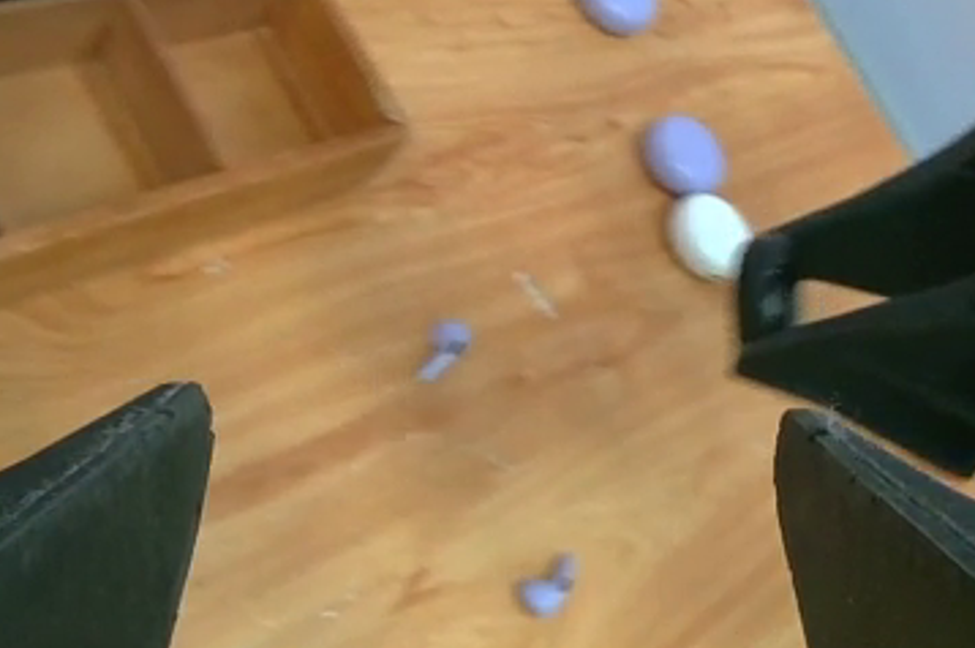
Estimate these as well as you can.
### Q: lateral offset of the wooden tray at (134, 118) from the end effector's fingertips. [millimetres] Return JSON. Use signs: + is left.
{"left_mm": 147}

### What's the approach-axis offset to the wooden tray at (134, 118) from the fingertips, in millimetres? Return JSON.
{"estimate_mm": 241}

